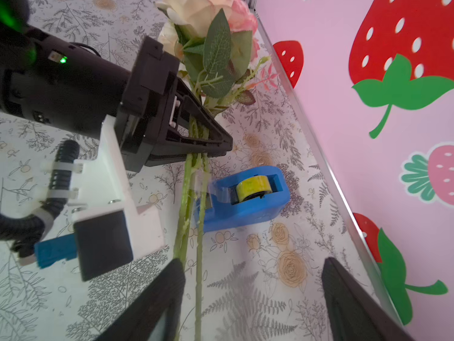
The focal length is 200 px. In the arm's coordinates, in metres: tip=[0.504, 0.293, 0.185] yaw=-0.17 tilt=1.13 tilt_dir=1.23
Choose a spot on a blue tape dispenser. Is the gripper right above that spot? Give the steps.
Blue tape dispenser: pixel (249, 204)
Where the gripper would land: (200, 297)
Error right in the image ≈ 0.036 m
Error up in the image ≈ 0.086 m
Image right, in the arm's axes = (cos(yaw), sin(yaw)) = (cos(-0.17), sin(-0.17)) = (0.986, -0.169)
Image up, in the arm's axes = (-sin(yaw), cos(yaw)) = (0.169, 0.986)
Move = error right × image right + error up × image up = 0.036 × (0.986, -0.169) + 0.086 × (0.169, 0.986) = (0.050, 0.079) m
New position = tip + move = (0.504, 0.293) + (0.050, 0.079) = (0.554, 0.372) m
Length of the move = √(0.050² + 0.079²) = 0.093 m
Lined up (within 0.02 m)? 0.093 ≥ 0.02, so no
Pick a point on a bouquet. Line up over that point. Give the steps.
Bouquet: pixel (215, 41)
Where the gripper would land: (200, 297)
Error right in the image ≈ -0.042 m (measured parallel to the ground, though from here the point appears right of the landing spot)
Error up in the image ≈ 0.167 m
Image right, in the arm's axes = (cos(yaw), sin(yaw)) = (cos(-0.17), sin(-0.17)) = (0.986, -0.169)
Image up, in the arm's axes = (-sin(yaw), cos(yaw)) = (0.169, 0.986)
Move = error right × image right + error up × image up = -0.042 × (0.986, -0.169) + 0.167 × (0.169, 0.986) = (-0.013, 0.172) m
New position = tip + move = (0.504, 0.293) + (-0.013, 0.172) = (0.491, 0.465) m
Length of the move = √((-0.013)² + 0.172²) = 0.172 m
Lined up to begin with (within 0.02 m)? 0.172 ≥ 0.02, so no
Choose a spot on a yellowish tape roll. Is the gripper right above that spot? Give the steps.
Yellowish tape roll: pixel (252, 184)
Where the gripper would land: (200, 297)
Error right in the image ≈ 0.033 m
Error up in the image ≈ 0.102 m
Image right, in the arm's axes = (cos(yaw), sin(yaw)) = (cos(-0.17), sin(-0.17)) = (0.986, -0.169)
Image up, in the arm's axes = (-sin(yaw), cos(yaw)) = (0.169, 0.986)
Move = error right × image right + error up × image up = 0.033 × (0.986, -0.169) + 0.102 × (0.169, 0.986) = (0.050, 0.095) m
New position = tip + move = (0.504, 0.293) + (0.050, 0.095) = (0.554, 0.388) m
Length of the move = √(0.050² + 0.095²) = 0.107 m
Lined up (within 0.02 m)? 0.107 ≥ 0.02, so no
